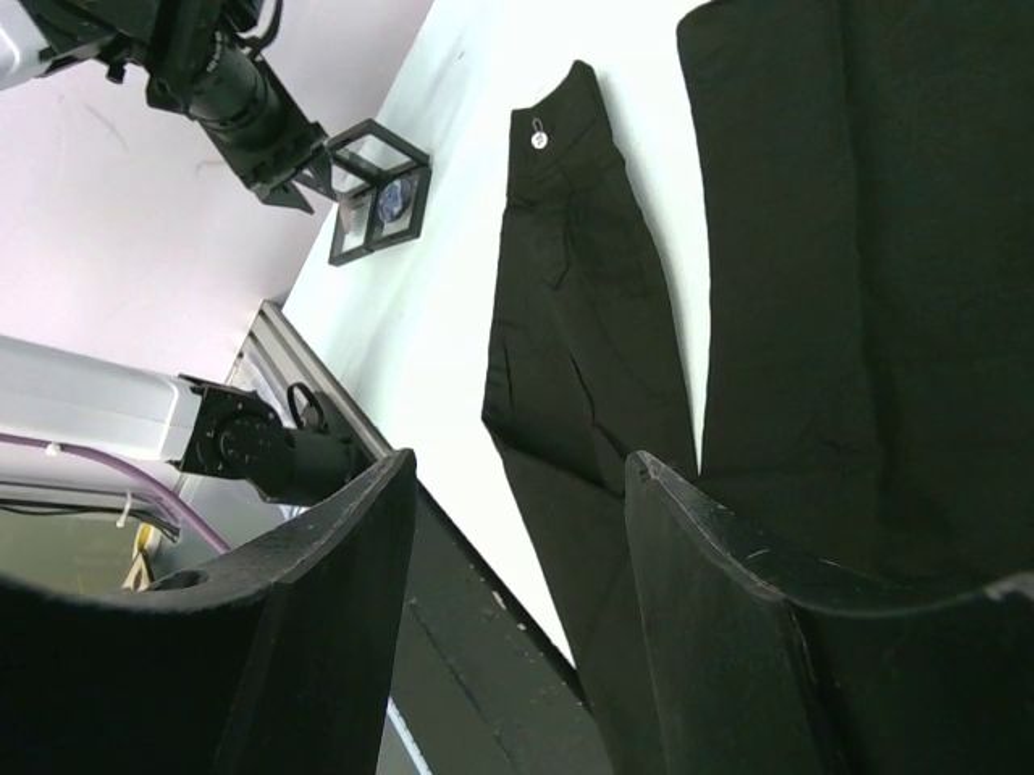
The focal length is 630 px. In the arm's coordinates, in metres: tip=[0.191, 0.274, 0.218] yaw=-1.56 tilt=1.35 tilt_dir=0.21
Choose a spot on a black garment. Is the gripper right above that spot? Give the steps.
Black garment: pixel (587, 383)
Going straight down, the gripper lands at: (813, 551)
Gap right in the picture ≈ -0.108 m
Gap up in the picture ≈ 0.108 m
Picture right, in the arm's axes = (cos(yaw), sin(yaw)) = (cos(-1.56), sin(-1.56)) = (0.011, -1.000)
Picture up, in the arm's axes = (-sin(yaw), cos(yaw)) = (1.000, 0.011)
Move = gap right × picture right + gap up × picture up = -0.108 × (0.011, -1.000) + 0.108 × (1.000, 0.011) = (0.107, 0.109) m
Target = tip + move = (0.191, 0.274) + (0.107, 0.109) = (0.298, 0.383) m
Length of the move = √(0.107² + 0.109²) = 0.153 m
Lined up (within 0.02 m)? 0.153 ≥ 0.02, so no
